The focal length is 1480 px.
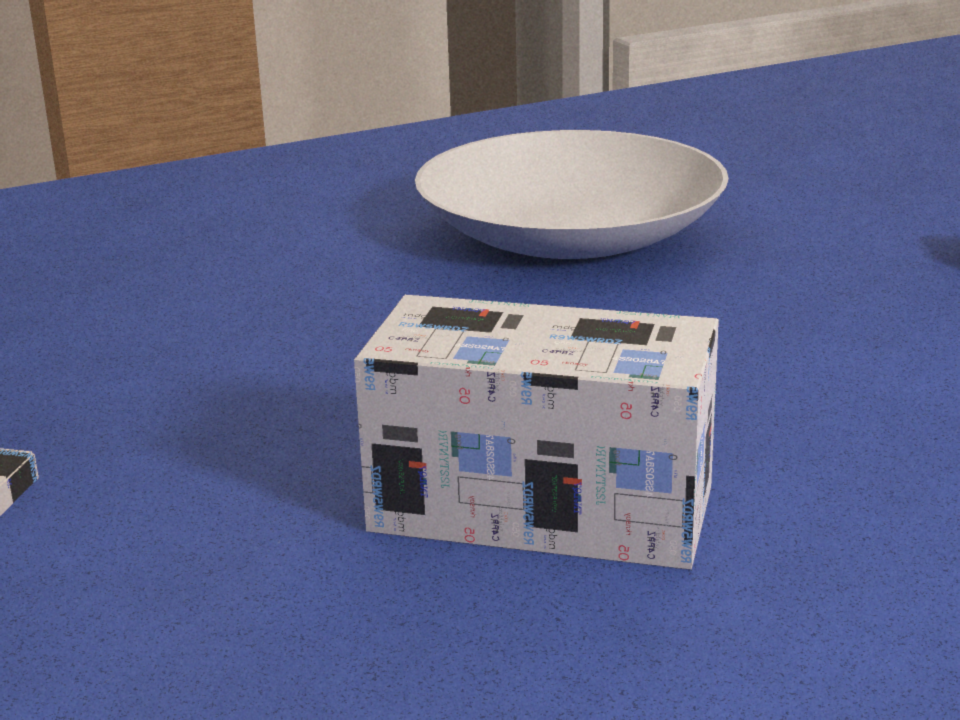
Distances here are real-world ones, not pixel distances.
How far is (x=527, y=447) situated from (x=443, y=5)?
10.408 feet

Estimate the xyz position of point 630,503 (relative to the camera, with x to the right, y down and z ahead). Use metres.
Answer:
(0.056, 0.053, 0.550)

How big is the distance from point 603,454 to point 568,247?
27.6cm

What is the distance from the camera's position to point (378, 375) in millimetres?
554

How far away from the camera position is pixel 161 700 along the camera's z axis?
1.624 ft

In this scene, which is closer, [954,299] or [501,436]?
[501,436]

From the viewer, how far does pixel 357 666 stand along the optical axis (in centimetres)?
50.9

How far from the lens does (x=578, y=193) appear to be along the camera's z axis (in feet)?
3.05

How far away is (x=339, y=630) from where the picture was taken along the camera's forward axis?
20.78 inches

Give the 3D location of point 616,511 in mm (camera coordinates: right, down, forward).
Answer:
(51, 56, 553)

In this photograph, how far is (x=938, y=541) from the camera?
569 mm

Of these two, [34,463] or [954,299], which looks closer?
[34,463]

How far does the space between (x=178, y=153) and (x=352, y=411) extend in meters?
2.16

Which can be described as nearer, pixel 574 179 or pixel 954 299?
pixel 954 299

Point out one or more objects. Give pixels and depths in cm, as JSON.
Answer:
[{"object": "bowl", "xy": [571, 191], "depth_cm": 93.2}]

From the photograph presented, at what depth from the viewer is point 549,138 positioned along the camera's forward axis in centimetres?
94.8

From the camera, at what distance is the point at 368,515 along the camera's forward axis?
58.3cm

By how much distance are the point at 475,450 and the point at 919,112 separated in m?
0.66
